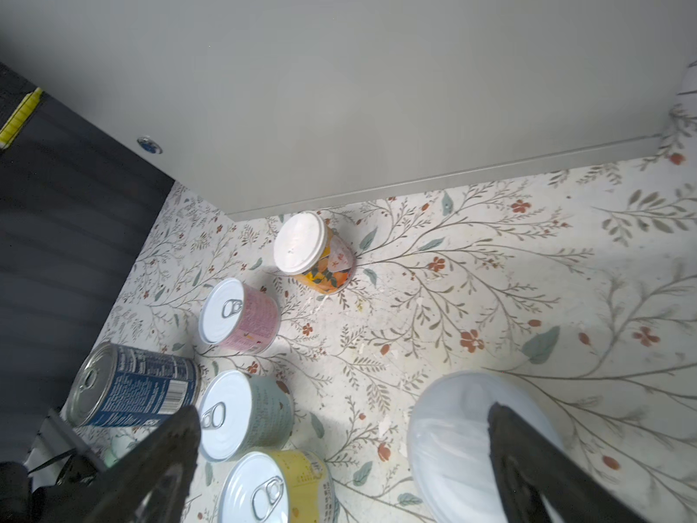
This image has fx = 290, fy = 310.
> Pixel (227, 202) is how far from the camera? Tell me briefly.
Roughly 18.1 in from the viewpoint.
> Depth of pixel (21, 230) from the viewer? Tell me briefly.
That's 22.0 in.
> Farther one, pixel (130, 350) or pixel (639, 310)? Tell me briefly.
Pixel (130, 350) is farther.
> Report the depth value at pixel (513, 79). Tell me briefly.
It's 8.1 in away.
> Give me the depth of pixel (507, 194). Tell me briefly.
11.2 in from the camera.
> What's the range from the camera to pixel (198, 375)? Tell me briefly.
Around 16.2 in.
